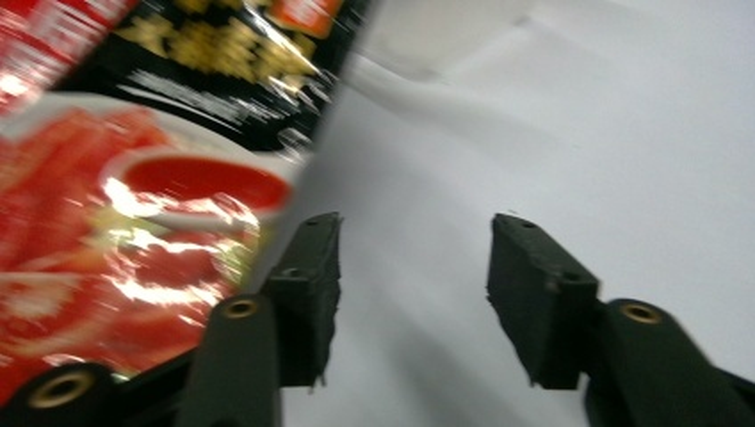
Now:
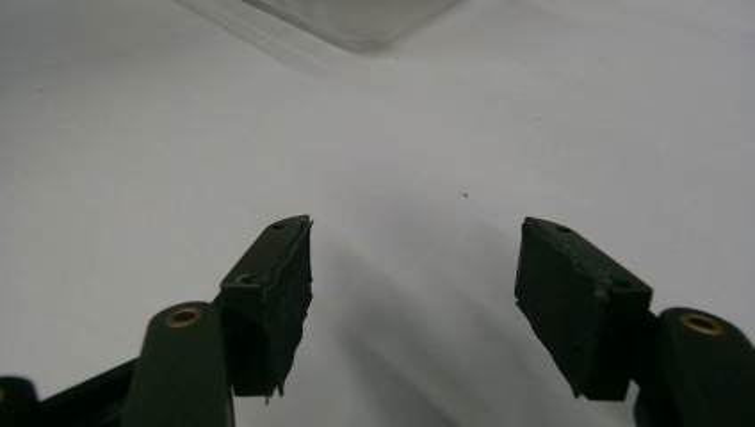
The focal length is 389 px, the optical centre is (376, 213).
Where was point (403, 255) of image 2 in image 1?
[458, 262]
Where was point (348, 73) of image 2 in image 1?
[401, 96]
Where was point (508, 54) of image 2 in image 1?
[547, 86]
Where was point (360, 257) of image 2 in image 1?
[421, 262]
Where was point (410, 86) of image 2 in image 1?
[458, 111]
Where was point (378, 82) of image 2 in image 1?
[429, 106]
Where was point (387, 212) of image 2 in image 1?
[443, 224]
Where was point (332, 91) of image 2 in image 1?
[387, 111]
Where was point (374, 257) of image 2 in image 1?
[433, 262]
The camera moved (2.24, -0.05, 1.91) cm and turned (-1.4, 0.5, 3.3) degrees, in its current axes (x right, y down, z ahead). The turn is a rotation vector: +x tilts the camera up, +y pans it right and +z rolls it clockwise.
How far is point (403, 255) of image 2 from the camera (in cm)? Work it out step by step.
In image 1: (458, 262)
Lens distortion: small
With the camera's turn undone = (458, 262) rotated by (1.4, -0.5, -3.3) degrees = (457, 248)
Parallax in x = 457 − 403 = 54 px
Pixels from centre = 457 − 376 = 81 px
Depth = (focal length × move right − pixels from centre × move ahead) ÷ parallax = (389 × 2.24 − 81 × 1.91) ÷ 54 = (871.36 − 154.71) ÷ 54 = 716.65 ÷ 54 = 13.3 cm
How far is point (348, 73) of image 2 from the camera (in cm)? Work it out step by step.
In image 1: (401, 96)
Lens distortion: small
With the camera's turn undone = (401, 96) rotated by (1.4, -0.5, -3.3) degrees = (391, 84)
Parallax in x = 391 − 348 = 43 px
Pixels from centre = 391 − 376 = 15 px
Depth = (focal length × move right − pixels from centre × move ahead) ÷ parallax = (389 × 2.24 − 15 × 1.91) ÷ 43 = (871.36 − 28.65) ÷ 43 = 842.71 ÷ 43 = 19.6 cm
